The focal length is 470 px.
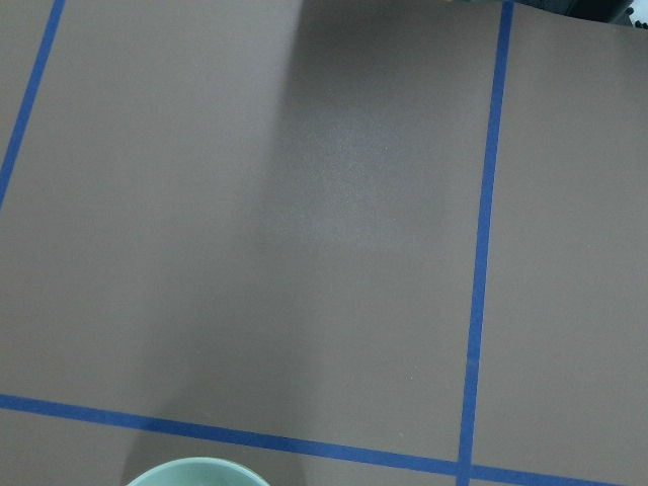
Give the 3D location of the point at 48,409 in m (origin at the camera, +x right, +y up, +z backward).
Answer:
(-0.208, -0.127, -0.351)

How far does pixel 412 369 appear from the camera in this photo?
1.194ft

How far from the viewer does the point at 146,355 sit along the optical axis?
0.361 metres

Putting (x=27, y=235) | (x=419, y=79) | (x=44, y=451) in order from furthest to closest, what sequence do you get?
(x=419, y=79)
(x=27, y=235)
(x=44, y=451)

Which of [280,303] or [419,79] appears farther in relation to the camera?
[419,79]

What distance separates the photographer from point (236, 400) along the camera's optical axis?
356 mm

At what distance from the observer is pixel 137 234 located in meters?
0.380

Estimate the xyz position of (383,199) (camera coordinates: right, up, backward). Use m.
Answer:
(0.049, 0.035, -0.392)

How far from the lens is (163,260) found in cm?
37.7

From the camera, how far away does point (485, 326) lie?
1.223ft

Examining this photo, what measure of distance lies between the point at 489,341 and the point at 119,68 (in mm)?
390

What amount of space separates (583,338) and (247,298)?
10.65 inches

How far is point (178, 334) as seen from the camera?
1.197 feet

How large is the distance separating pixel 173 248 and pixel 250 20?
218mm

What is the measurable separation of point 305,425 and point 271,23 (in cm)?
34.6

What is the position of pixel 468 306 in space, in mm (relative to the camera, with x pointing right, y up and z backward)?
(116, -52, -376)

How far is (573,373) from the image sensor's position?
36.7 cm

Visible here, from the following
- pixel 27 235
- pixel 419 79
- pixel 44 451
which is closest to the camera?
pixel 44 451

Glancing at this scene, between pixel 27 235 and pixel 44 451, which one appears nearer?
pixel 44 451

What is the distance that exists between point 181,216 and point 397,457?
0.831ft

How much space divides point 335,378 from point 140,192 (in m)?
0.219

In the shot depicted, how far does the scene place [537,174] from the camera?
1.314ft

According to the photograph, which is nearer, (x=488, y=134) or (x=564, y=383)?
(x=564, y=383)
